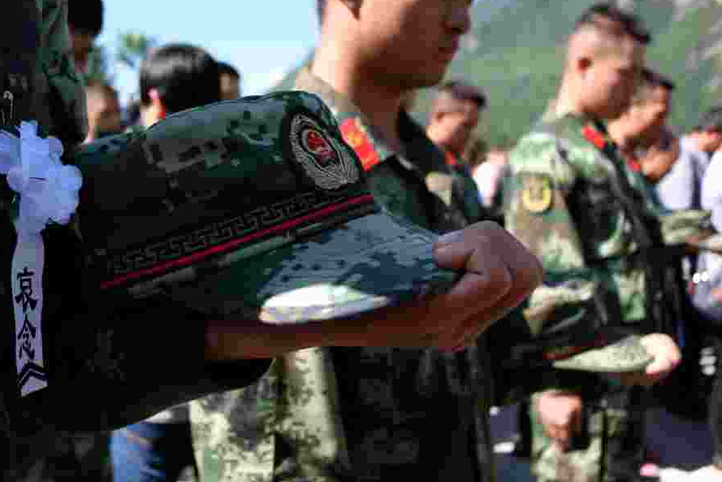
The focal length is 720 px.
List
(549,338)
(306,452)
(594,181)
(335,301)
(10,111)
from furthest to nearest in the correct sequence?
1. (594,181)
2. (549,338)
3. (306,452)
4. (10,111)
5. (335,301)

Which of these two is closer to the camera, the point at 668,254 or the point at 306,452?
the point at 306,452

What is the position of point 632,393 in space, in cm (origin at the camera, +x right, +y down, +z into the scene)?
(96, 54, 258)

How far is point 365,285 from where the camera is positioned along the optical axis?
58 cm

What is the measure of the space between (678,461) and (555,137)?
288 cm

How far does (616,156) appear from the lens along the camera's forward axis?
2.77 m

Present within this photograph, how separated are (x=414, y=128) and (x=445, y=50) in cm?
27

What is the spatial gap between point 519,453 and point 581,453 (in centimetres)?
231

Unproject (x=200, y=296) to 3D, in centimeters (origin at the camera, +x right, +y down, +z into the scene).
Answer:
(-14, 5, 62)

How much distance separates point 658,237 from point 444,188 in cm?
170

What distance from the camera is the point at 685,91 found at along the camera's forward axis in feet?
130

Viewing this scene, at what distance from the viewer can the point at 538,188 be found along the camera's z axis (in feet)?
8.24

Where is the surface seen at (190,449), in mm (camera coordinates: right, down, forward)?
(-623, 759, 2639)

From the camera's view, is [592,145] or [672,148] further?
[672,148]

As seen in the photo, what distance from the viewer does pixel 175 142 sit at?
0.64 metres

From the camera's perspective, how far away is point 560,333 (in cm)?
155

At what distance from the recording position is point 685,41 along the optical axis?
5101 cm

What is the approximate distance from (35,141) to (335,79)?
3.09 feet

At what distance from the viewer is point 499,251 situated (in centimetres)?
62

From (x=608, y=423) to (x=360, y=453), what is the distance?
1382 millimetres

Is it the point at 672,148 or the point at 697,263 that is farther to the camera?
the point at 672,148

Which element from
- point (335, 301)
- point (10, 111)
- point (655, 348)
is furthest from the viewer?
point (655, 348)

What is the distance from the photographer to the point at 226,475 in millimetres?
1324
